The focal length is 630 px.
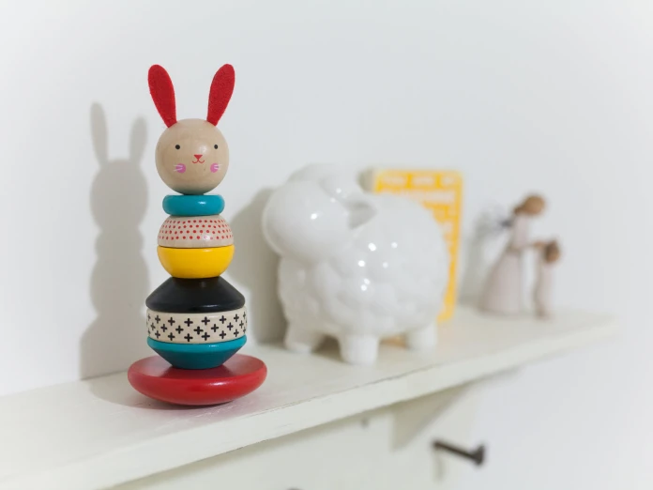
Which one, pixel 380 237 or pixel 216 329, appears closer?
pixel 216 329

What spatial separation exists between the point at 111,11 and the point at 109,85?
0.05 metres

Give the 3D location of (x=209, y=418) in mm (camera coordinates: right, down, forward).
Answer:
(-75, 111, 404)

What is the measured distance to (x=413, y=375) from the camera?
0.51 metres

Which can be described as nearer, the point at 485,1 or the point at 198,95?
the point at 198,95

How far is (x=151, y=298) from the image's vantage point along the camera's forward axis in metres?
0.42

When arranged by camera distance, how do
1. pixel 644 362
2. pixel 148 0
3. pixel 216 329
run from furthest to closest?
pixel 644 362, pixel 148 0, pixel 216 329

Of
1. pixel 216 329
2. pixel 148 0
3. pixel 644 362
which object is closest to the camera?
pixel 216 329

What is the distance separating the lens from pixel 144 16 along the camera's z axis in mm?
485

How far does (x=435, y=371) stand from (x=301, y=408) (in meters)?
0.14

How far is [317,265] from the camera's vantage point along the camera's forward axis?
513mm

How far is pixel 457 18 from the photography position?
703mm

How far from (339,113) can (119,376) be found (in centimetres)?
31

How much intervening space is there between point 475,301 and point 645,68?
450mm

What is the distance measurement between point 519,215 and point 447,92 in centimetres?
16

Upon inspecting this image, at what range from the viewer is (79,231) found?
18.6 inches

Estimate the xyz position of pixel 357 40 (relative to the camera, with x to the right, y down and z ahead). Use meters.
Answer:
(0.03, -0.20, 0.62)

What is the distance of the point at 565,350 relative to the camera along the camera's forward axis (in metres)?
0.66

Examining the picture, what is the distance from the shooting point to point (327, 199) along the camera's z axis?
50cm

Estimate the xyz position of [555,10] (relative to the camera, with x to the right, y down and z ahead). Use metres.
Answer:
(0.30, -0.30, 0.81)

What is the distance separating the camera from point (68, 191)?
46 cm

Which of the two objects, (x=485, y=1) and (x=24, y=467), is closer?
(x=24, y=467)

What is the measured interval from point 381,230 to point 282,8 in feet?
0.71
